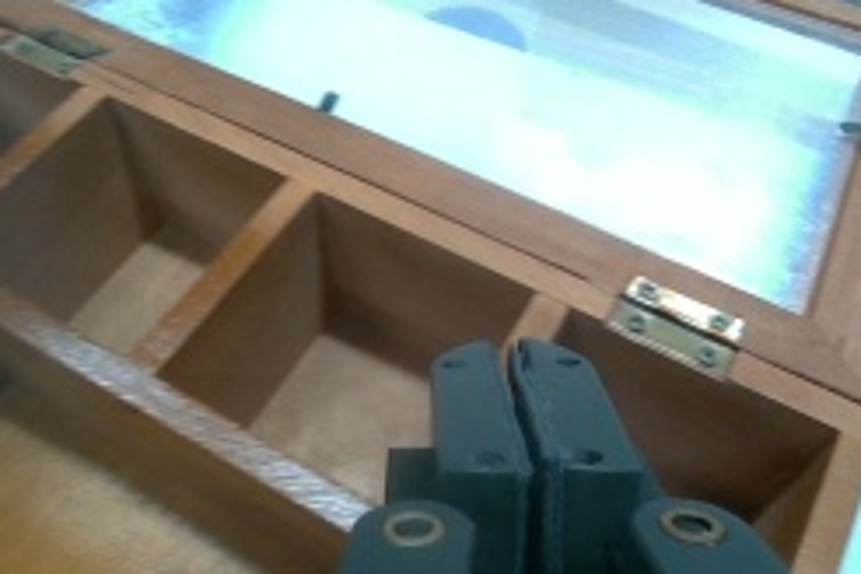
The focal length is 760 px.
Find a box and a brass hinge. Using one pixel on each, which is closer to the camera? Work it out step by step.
Box: at (89, 285), depth ≈ 21.2 cm
Brass hinge: at (687, 330), depth ≈ 15.5 cm
Compare the depths: 15.5 < 21.2
Answer: brass hinge
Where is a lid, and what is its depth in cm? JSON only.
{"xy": [666, 113], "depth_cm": 24.9}
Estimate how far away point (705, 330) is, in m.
0.155
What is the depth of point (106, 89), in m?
0.189
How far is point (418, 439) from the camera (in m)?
0.193
